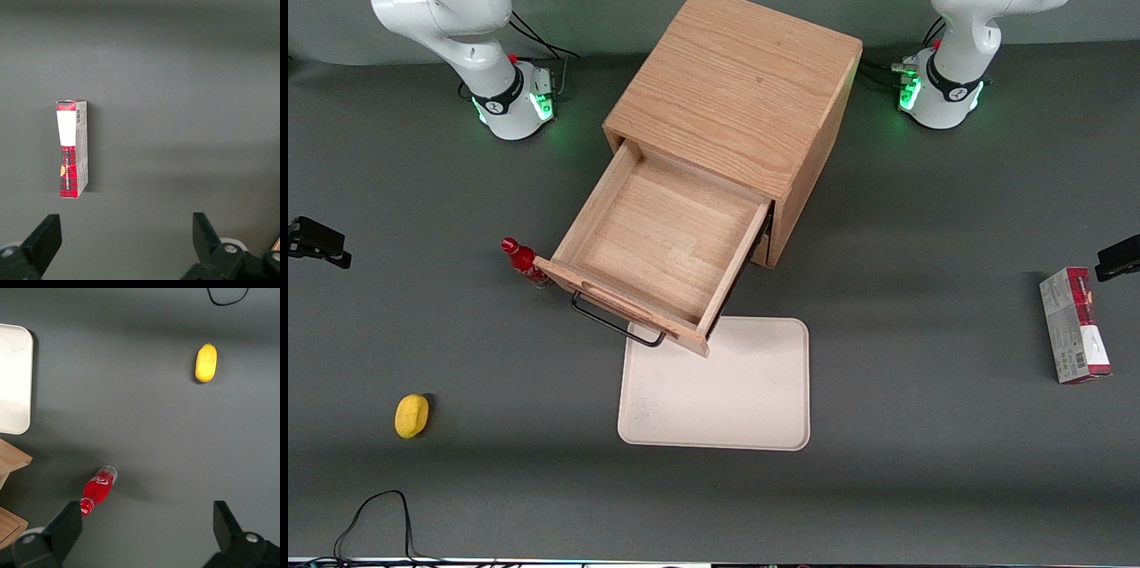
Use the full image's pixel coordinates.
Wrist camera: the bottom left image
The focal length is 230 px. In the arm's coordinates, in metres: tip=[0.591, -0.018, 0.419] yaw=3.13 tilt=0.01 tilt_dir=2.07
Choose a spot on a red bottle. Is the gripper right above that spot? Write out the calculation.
Red bottle: at (99, 489)
Going straight down, the gripper lands at: (155, 426)
Gap right in the image ≈ -0.121 m
Gap up in the image ≈ -0.115 m
Image right, in the arm's axes = (cos(yaw), sin(yaw)) = (cos(3.13), sin(3.13)) = (-1.000, 0.012)
Image up, in the arm's axes = (-sin(yaw), cos(yaw)) = (-0.012, -1.000)
Move = gap right × image right + gap up × image up = -0.121 × (-1.000, 0.012) + (-0.115) × (-0.012, -1.000) = (0.122, 0.114) m
Goal = tip + move = (0.591, -0.018) + (0.122, 0.114) = (0.713, 0.096) m
Distance to move = √(0.122² + 0.114²) = 0.167 m
Lined up (within 0.02 m)? 0.167 ≥ 0.02, so no
